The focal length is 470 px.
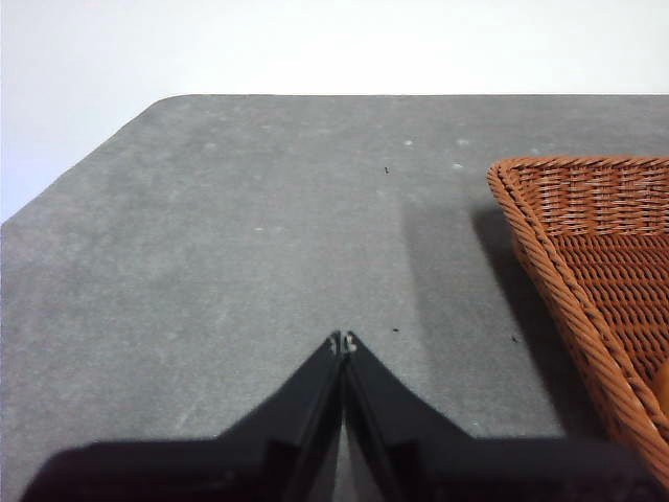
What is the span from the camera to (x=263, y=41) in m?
0.702

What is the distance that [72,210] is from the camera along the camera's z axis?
1.434 feet

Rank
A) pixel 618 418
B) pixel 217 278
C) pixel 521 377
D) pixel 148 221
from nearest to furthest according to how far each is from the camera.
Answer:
pixel 618 418, pixel 521 377, pixel 217 278, pixel 148 221

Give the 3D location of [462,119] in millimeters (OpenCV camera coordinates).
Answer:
(162, -178, 643)

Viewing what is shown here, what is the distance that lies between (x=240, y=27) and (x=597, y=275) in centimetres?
59.3

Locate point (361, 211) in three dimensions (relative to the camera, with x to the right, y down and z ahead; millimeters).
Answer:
(17, -36, 431)

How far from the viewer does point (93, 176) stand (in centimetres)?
49.9

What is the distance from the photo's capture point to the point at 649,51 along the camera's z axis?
0.705 m

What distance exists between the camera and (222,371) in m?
0.274

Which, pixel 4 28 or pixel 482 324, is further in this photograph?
pixel 4 28

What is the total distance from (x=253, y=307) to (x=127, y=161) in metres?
0.309

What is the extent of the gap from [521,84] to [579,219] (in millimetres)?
434

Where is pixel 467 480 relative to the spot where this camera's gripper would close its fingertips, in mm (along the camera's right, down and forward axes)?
(14, -2, -81)

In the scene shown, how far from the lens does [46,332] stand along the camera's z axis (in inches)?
11.94

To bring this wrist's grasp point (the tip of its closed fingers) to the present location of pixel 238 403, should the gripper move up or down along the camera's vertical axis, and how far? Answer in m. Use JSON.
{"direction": "down", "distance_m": 0.055}

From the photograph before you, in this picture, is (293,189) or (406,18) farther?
(406,18)

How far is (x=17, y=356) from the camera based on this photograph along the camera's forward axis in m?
0.286

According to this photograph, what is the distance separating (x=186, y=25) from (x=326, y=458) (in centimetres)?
73.1

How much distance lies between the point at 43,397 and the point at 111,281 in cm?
10.4

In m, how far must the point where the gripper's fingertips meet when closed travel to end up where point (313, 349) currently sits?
0.160

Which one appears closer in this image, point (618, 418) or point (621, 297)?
point (618, 418)

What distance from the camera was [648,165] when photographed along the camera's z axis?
0.368m

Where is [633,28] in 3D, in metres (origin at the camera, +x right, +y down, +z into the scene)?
(0.422, -0.323, 0.688)

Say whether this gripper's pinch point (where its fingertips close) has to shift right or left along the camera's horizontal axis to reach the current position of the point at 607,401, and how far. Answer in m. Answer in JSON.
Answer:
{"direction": "right", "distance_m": 0.105}

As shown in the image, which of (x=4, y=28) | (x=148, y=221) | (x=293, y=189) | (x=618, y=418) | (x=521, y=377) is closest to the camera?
(x=618, y=418)

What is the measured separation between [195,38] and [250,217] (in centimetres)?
41.7

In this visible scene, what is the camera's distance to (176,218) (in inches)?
16.69
